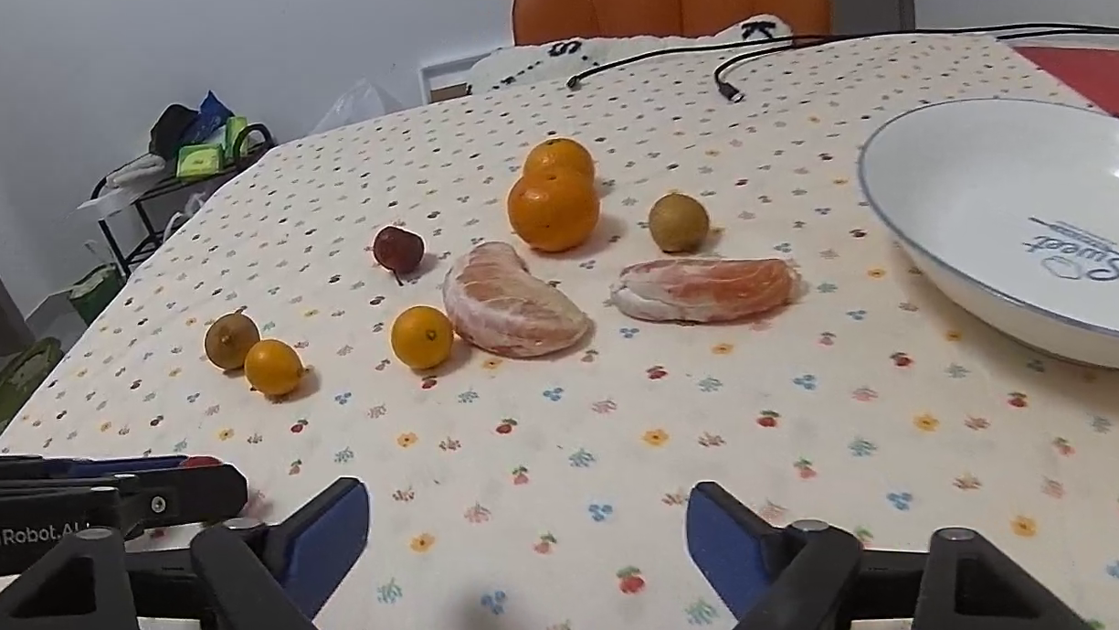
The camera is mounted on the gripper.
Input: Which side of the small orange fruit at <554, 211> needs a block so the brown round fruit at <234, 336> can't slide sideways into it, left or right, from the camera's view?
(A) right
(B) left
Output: (B) left
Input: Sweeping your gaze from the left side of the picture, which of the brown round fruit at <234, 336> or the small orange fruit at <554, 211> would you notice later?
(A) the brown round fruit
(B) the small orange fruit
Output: (B) the small orange fruit
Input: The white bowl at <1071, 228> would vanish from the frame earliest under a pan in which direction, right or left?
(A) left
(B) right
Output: (A) left
